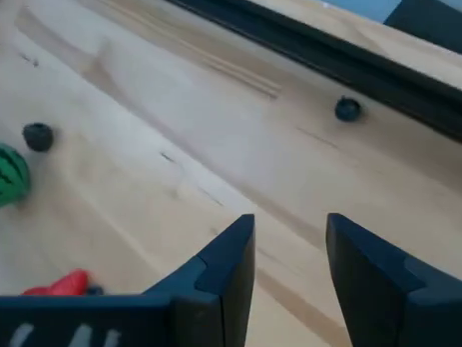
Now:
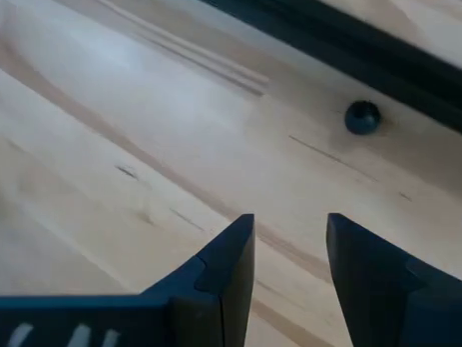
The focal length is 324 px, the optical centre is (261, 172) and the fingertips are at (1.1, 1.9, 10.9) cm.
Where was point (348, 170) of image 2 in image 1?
[337, 152]
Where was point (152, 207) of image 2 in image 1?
[182, 185]
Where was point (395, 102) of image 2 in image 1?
[371, 100]
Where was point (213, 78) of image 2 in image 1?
[243, 87]
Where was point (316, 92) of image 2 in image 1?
[317, 96]
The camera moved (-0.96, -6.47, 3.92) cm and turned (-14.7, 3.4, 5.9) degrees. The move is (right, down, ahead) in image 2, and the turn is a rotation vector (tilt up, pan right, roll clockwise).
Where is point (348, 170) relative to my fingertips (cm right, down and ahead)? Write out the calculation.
Match in image 1: (337, 152)
Lens distortion: small
Without the rotation = (337, 152) rotated by (14.7, -3.4, -5.9) degrees = (313, 59)
Shift in y = 59 − 170 = -111 px
Pixels from centre = 59 − 172 = -113 px
Depth = (focal length × move down − pixels from centre × move ahead) ÷ shift = (324 × (-6.47) − (-113) × 3.92) ÷ (-111) = (-2096.28 − (-442.96)) ÷ (-111) = -1653.32 ÷ (-111) = 14.9 cm
Right of the camera = (x − centre x) × depth ÷ focal length = (348 − 261) × 14.9 ÷ 324 = 4.0 cm
Down from the camera = (y − centre y) × depth ÷ focal length = (170 − 172) × 14.9 ÷ 324 = -0.1 cm
Offset = (right, down, depth) − fingertips = (4.0, -0.1, 14.9) − (1.1, 1.9, 10.9) = (2.9, -2.0, 4.0) cm
Between the fingers? no
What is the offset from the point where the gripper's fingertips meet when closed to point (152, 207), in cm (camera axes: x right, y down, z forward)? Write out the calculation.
Match in image 1: (182, 185)
Lens distortion: small
Without the rotation = (182, 185) rotated by (14.7, -3.4, -5.9) degrees = (157, 110)
Shift in y = 110 − 207 = -97 px
Pixels from centre = 110 − 172 = -62 px
Depth = (focal length × move down − pixels from centre × move ahead) ÷ shift = (324 × (-6.47) − (-62) × 3.92) ÷ (-97) = (-2096.28 − (-243.04)) ÷ (-97) = -1853.24 ÷ (-97) = 19.1 cm
Right of the camera = (x − centre x) × depth ÷ focal length = (152 − 261) × 19.1 ÷ 324 = -6.4 cm
Down from the camera = (y − centre y) × depth ÷ focal length = (207 − 172) × 19.1 ÷ 324 = 2.1 cm
Offset = (right, down, depth) − fingertips = (-6.4, 2.1, 19.1) − (1.1, 1.9, 10.9) = (-7.5, 0.2, 8.2) cm
Between the fingers? no
